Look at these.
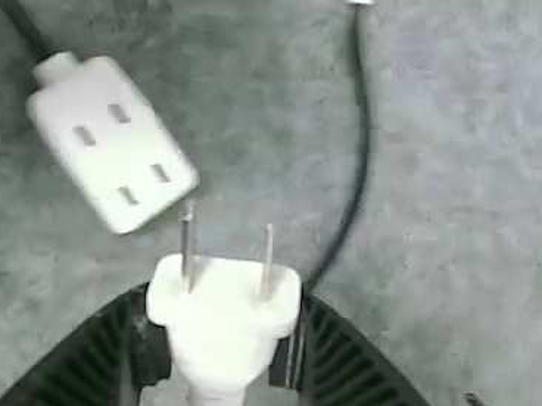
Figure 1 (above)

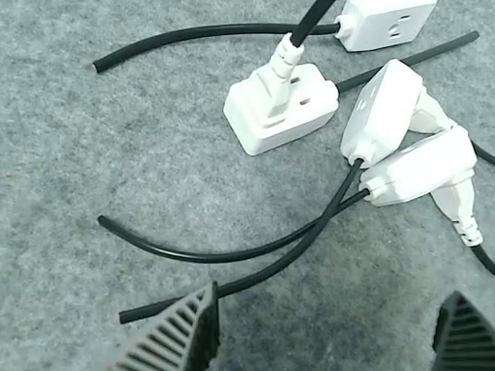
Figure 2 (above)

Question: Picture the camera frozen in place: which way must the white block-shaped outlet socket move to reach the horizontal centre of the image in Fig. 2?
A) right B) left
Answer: B

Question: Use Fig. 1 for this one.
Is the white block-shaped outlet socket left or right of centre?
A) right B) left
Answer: B

